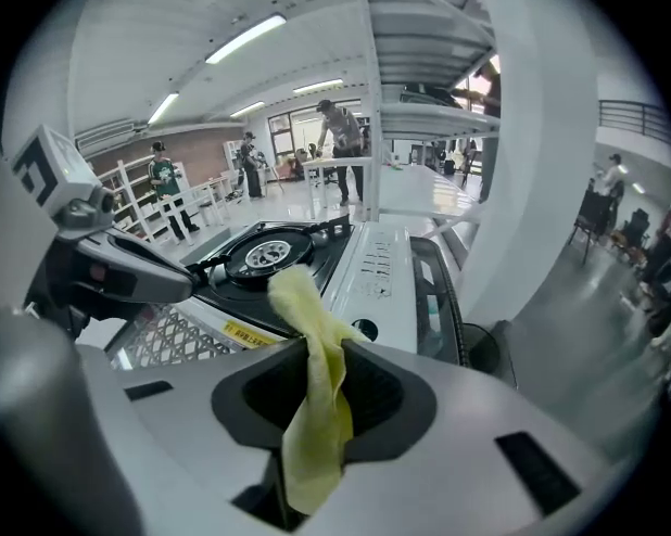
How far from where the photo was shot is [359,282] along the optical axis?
170 mm

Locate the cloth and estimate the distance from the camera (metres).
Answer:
(316, 400), 0.092 metres

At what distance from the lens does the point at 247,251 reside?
0.796 ft

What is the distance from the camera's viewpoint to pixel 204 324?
138 mm

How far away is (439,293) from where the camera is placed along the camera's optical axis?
0.26m

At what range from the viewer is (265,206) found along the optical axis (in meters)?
3.00

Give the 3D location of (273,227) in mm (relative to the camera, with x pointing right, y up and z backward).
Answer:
(-123, 80, -304)

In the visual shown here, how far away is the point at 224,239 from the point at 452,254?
142.4cm

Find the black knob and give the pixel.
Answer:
(364, 330)

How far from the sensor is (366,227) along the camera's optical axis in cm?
26.8

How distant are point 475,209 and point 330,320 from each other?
79.5cm

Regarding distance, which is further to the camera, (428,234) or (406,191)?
(406,191)

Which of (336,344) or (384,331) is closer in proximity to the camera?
(336,344)

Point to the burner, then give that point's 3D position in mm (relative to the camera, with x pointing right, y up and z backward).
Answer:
(269, 252), at (-104, 25, -246)

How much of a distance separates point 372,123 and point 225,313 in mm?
690

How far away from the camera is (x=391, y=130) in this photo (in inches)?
37.80

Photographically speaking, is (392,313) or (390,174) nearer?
(392,313)

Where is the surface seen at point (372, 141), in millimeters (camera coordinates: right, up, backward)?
(143, 468, -506)

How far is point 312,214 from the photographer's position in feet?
7.48

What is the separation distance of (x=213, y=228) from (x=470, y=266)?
337.9cm
